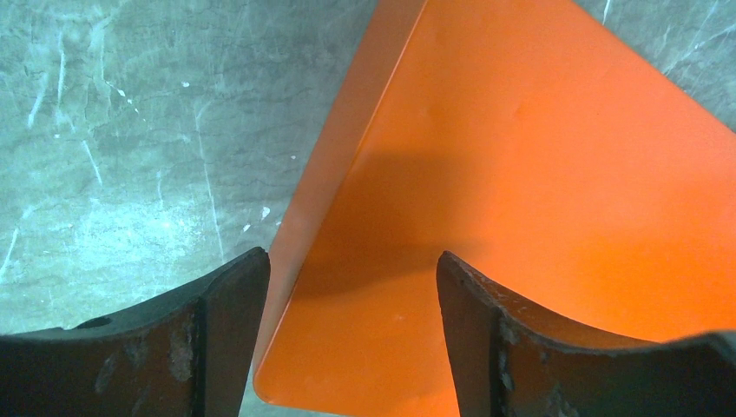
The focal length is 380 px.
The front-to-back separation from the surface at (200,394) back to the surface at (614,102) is 6.4 cm.
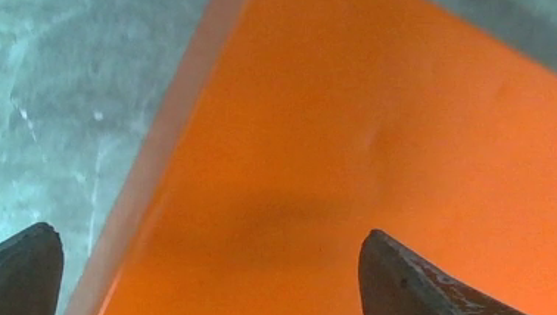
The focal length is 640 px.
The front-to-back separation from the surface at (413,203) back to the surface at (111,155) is 3.9 cm.
